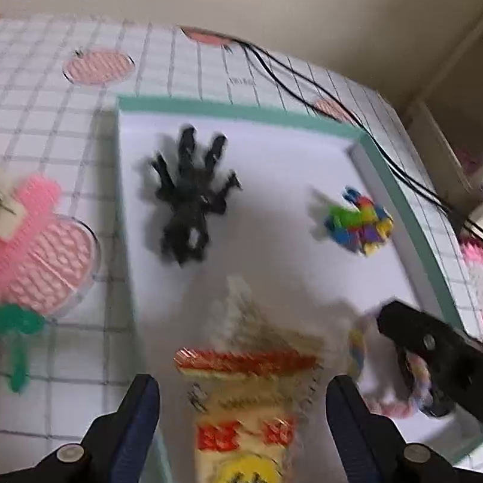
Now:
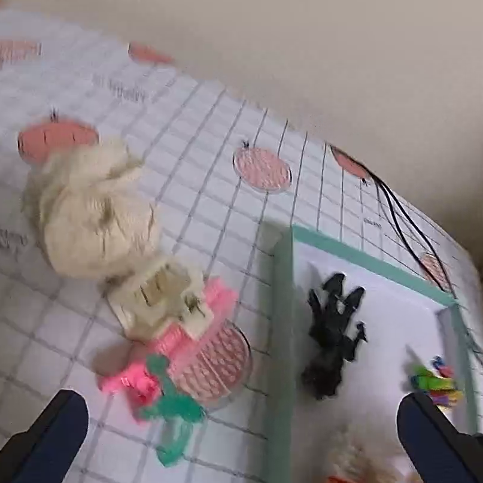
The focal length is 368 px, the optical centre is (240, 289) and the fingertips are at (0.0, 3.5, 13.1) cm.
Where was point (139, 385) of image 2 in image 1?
out of view
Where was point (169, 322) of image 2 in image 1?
out of view
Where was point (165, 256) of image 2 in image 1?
out of view
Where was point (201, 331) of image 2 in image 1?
[13, 230]
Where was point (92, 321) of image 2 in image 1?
out of view
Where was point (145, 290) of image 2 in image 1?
out of view
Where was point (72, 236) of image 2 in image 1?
out of view
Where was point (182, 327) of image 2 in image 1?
out of view
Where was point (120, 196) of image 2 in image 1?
out of view
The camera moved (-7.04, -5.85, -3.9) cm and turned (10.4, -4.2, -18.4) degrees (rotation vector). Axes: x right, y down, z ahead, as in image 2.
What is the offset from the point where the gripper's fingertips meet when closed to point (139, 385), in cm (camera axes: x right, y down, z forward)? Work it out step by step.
Same point in image 1: out of view, so can't triangulate
Depth ≈ 18.6 cm
Right of the camera ≈ -5.3 cm
Down from the camera ≈ 5.1 cm
From the fingertips = (right, down, depth) - fingertips = (-5.3, 5.1, 18.6) - (0.0, 3.5, 13.1) = (-5.3, 1.6, 5.5) cm
Between the fingers? no
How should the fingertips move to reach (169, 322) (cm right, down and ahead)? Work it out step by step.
Same point in image 1: out of view, so can't triangulate
Depth ≈ 20.1 cm
Right of the camera = (x - centre x) · depth / focal length = (169 - 240) · 20.1 / 368 = -3.9 cm
Down from the camera = (y - centre y) · depth / focal length = (322 - 289) · 20.1 / 368 = 1.8 cm
From the fingertips = (right, down, depth) - fingertips = (-3.9, 1.8, 20.1) - (0.0, 3.5, 13.1) = (-3.9, -1.7, 7.0) cm
Between the fingers? no
